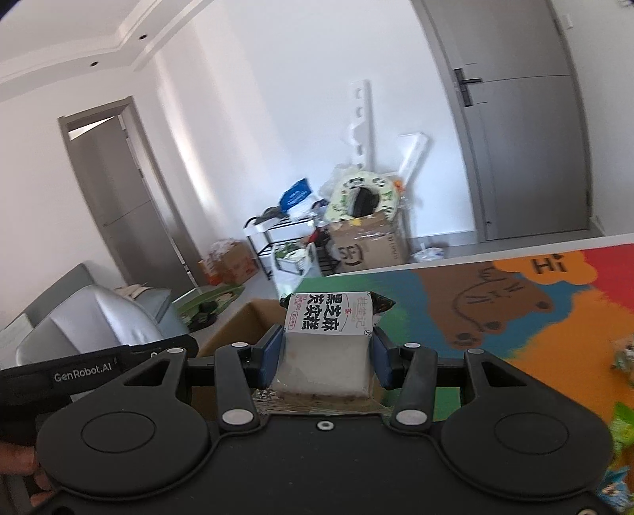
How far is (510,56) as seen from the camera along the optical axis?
113.4 cm

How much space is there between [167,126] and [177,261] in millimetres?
1317

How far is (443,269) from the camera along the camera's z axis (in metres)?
0.451

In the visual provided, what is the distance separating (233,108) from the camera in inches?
77.61

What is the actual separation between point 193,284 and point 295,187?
62.85 inches

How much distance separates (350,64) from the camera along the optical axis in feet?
5.015

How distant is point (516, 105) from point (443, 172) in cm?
65.8

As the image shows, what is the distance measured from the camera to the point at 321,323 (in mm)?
134

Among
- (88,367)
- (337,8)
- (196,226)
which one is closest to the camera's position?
(88,367)

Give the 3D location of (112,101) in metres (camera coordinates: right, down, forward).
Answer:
(-1.947, -1.461, 1.893)

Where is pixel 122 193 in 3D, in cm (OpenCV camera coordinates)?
(-181.9, -60.9, 216.6)

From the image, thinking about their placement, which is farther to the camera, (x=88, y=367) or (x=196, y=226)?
(x=196, y=226)

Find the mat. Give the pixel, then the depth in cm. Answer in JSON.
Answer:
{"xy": [514, 309], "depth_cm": 31.4}

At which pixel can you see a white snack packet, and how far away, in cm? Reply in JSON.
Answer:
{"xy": [329, 317], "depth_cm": 13.6}

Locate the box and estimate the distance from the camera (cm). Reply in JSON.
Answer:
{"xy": [245, 320], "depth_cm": 32.9}

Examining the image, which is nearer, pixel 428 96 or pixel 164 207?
pixel 428 96

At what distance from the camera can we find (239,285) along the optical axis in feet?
8.338

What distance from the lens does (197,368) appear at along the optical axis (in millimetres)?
86

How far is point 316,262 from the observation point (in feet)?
6.301

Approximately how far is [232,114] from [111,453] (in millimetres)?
2380
